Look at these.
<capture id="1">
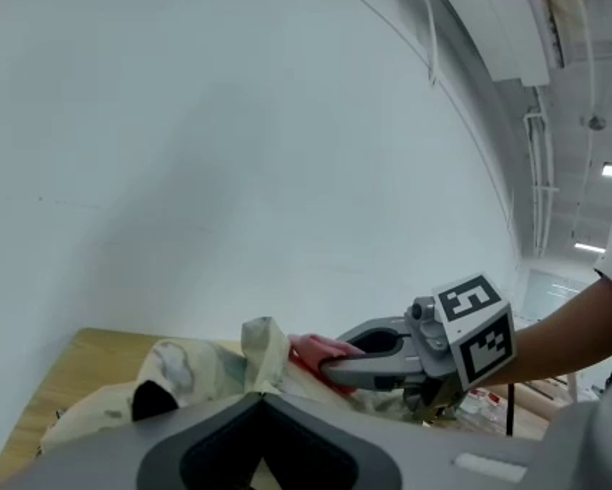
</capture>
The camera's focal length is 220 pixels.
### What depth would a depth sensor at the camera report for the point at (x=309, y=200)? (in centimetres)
57.6

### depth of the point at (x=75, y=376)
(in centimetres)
16.2

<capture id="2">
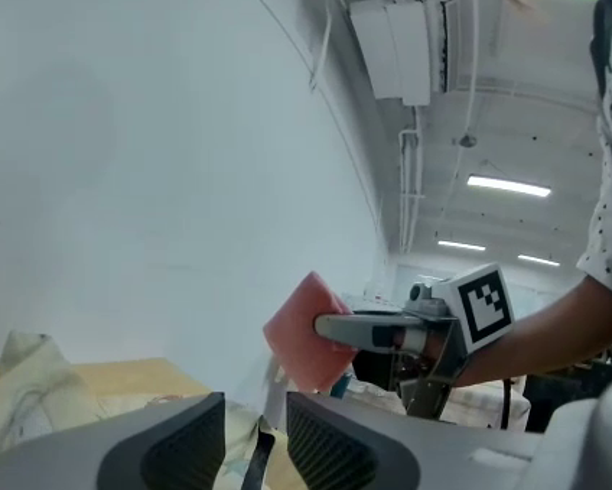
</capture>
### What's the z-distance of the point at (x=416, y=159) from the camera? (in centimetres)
259.1

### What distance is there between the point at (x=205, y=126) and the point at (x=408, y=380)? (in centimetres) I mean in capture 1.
54.7

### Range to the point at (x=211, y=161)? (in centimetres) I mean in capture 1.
43.1

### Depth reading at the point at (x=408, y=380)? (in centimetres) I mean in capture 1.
17.9

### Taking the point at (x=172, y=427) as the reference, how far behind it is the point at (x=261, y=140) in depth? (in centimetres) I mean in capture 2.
68.9

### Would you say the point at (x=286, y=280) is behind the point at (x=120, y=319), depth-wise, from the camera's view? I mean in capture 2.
yes

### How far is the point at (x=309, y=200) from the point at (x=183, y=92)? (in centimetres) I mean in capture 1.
38.8

